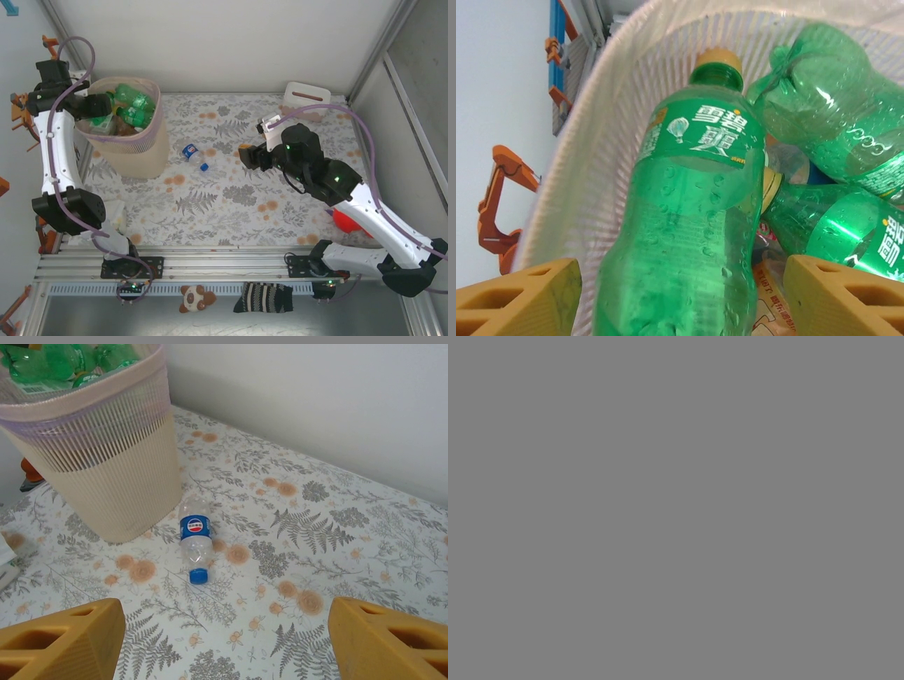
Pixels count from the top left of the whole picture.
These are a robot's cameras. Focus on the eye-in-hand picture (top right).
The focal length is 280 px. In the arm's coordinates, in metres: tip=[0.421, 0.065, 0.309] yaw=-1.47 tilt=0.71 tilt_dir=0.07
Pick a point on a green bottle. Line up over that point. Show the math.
Green bottle: pixel (687, 210)
Where the gripper would land: (682, 269)
Error right in the picture ≈ 0.002 m
Error up in the picture ≈ 0.022 m
Picture right, in the arm's axes = (cos(yaw), sin(yaw)) = (cos(-1.47), sin(-1.47)) = (0.101, -0.995)
Picture up, in the arm's axes = (-sin(yaw), cos(yaw)) = (0.995, 0.101)
Move = error right × picture right + error up × picture up = 0.002 × (0.101, -0.995) + 0.022 × (0.995, 0.101) = (0.022, 0.000) m
Target = tip + move = (0.421, 0.065) + (0.022, 0.000) = (0.443, 0.065) m
Distance to move = √(0.022² + 0.000²) = 0.022 m
Lined up already (within 0.02 m)? 0.022 ≥ 0.02, so no
